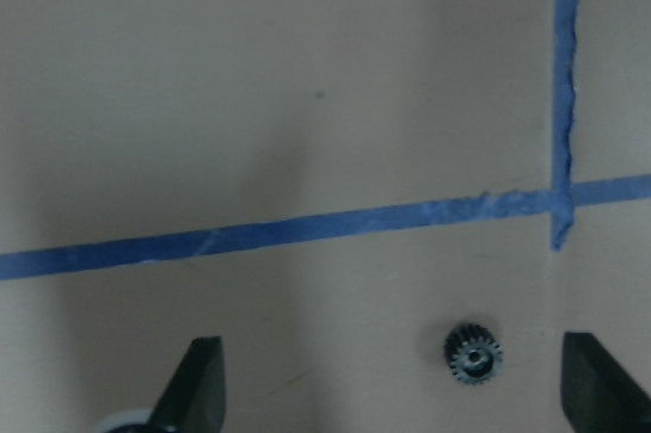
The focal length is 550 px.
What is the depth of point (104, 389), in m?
0.21
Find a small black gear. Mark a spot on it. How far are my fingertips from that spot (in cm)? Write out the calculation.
Where the fingertips would meet: pixel (389, 347), depth ≈ 16.0 cm
Small black gear: pixel (471, 348), depth ≈ 22.1 cm
Ahead = object depth − fingertip depth = 22.1 − 16.0 = 6.1 cm
Right of the fingertips ≈ 3.7 cm
Down from the fingertips ≈ 2.2 cm
Straight-line distance = √(ahead² + right² + down²) = √(6.1² + 3.7² + 2.2²) = 7.5 cm
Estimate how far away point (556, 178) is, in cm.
21.9
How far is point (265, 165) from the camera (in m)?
0.20
